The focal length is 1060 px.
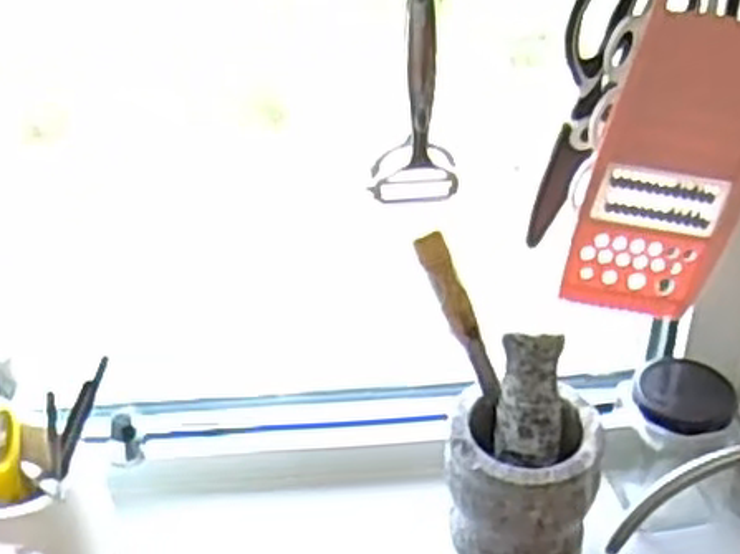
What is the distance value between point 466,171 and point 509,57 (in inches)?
4.06

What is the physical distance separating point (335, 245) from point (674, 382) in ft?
1.236

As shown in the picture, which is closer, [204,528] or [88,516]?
[88,516]

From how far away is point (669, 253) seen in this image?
2.255ft

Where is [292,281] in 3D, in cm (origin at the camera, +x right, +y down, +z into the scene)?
(-7.6, 0.5, 103.8)

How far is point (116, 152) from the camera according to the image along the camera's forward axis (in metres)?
0.999

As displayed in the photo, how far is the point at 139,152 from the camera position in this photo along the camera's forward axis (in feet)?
3.311

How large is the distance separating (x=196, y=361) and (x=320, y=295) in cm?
13.4

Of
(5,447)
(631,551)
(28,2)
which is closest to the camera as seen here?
(5,447)

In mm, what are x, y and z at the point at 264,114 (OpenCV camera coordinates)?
(-102, -156, 1018)

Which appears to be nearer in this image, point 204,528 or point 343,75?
point 204,528

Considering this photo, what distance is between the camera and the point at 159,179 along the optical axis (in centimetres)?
100.5

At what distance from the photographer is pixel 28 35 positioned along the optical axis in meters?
0.983

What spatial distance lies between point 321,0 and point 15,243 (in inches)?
14.13

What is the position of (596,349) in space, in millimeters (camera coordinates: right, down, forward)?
(188, 60, 876)

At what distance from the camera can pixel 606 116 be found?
64.0 centimetres

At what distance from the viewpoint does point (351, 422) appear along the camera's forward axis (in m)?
0.840

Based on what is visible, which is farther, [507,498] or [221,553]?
[221,553]

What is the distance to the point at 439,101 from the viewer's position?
889 millimetres

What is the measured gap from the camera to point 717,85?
25.96 inches

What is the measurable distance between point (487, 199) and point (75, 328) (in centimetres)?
38.4

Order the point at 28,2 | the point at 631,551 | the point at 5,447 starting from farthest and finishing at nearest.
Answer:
the point at 28,2 → the point at 631,551 → the point at 5,447

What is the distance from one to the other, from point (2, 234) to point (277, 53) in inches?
11.90
